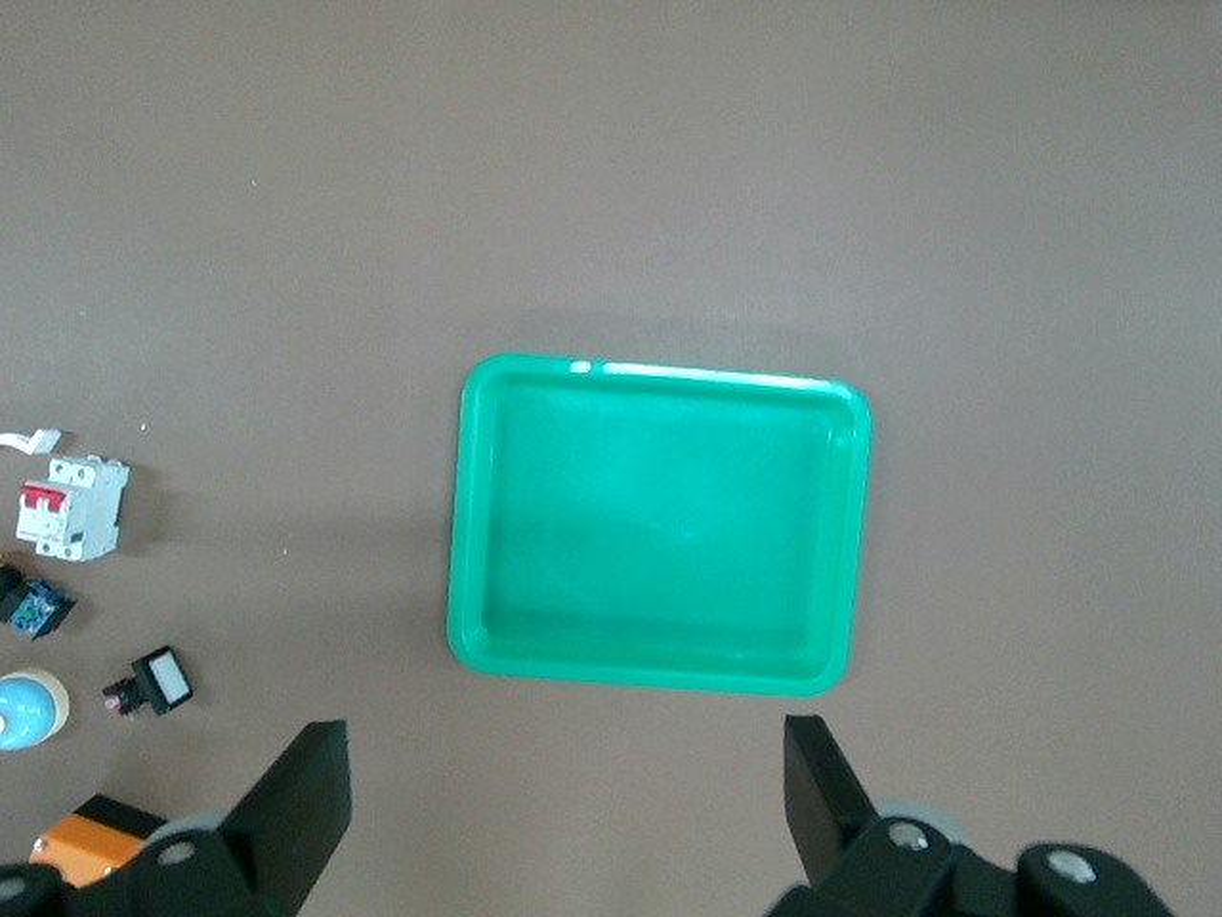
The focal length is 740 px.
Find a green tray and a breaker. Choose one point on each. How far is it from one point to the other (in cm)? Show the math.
Green tray: at (468, 516), depth ≈ 60.6 cm
Breaker: at (73, 507), depth ≈ 56.8 cm
Difference across the image ≈ 30.1 cm
Depth difference = 60.6 - 56.8 = 3.8 cm
Straight-line distance = √(difference across the image² + depth difference²) = √(30.1² + 3.8²) = 30.3 cm
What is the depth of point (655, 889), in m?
0.647
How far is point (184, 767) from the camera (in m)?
0.639
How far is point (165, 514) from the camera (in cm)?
62.6
